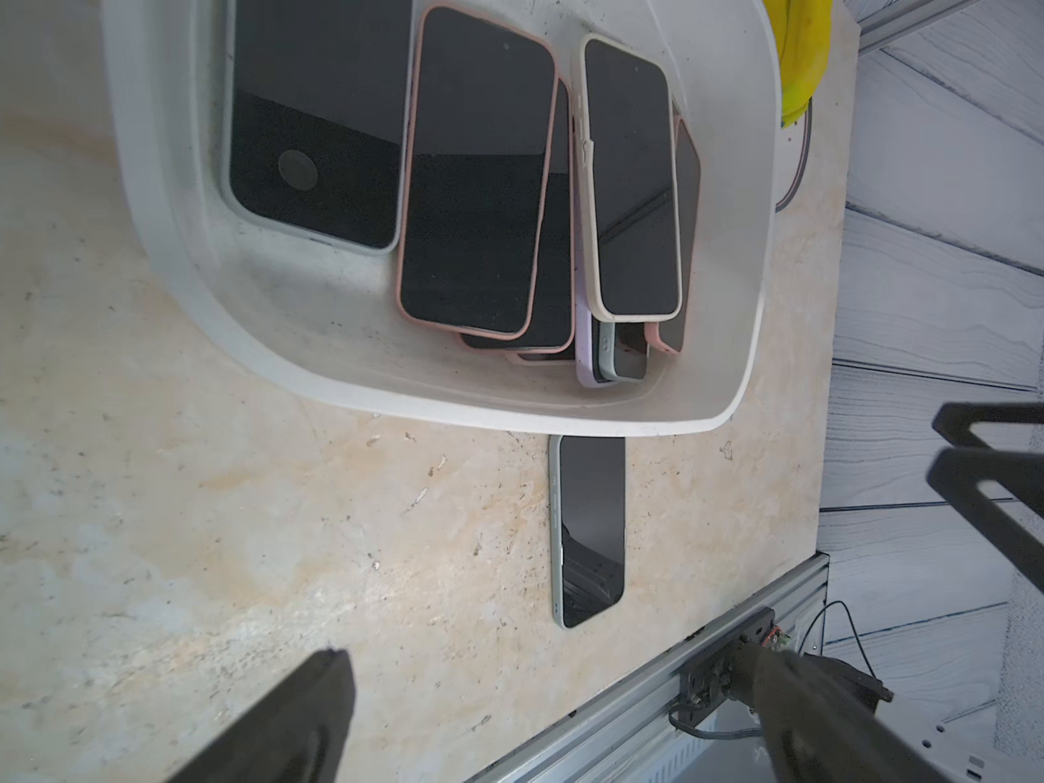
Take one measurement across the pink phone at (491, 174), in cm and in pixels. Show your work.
Real size ≈ 7.9 cm
Edge pixels: (405, 166), (547, 180)
Apparent size = √((547 - 405)² + (180 - 166)²) = 143 px
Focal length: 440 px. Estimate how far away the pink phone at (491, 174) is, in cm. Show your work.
Distance from the camera = focal length × real size / apparent size = 440 × 7.9 / 143 = 24.3 cm
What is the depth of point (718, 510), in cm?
47.4
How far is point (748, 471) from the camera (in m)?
0.507
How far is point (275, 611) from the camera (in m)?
0.213
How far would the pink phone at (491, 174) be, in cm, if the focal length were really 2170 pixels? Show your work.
Distance from the camera = focal length × real size / apparent size = 2170 × 7.9 / 143 = 119.9 cm
